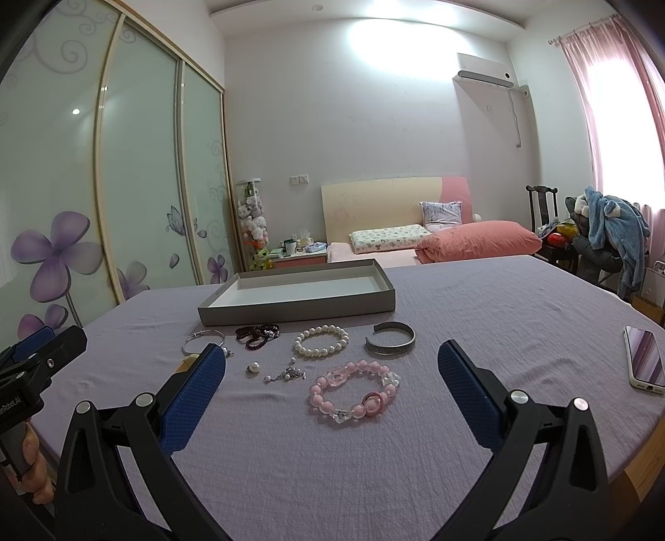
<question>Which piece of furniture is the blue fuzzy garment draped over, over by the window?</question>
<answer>A chair</answer>
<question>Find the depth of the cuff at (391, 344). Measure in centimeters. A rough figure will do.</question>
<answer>The cuff at (391, 344) appears at a camera distance of 30 cm.</answer>
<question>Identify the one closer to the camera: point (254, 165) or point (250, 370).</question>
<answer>Of point (250, 370) and point (254, 165), the one nearer the lens is point (250, 370).</answer>
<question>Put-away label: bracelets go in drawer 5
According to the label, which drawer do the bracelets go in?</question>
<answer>Drawer 5</answer>
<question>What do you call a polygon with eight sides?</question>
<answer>An octagon</answer>
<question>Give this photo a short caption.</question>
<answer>Bracelets laid out in a bedroom</answer>
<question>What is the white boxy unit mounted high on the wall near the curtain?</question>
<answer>It is an air conditioner.</answer>
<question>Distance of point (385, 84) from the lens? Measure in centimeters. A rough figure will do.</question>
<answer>Relative to the camera, point (385, 84) sits at a depth of 206 cm.</answer>
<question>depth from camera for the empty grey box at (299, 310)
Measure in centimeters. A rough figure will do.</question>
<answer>The range from the camera to the empty grey box at (299, 310) is 38 cm.</answer>
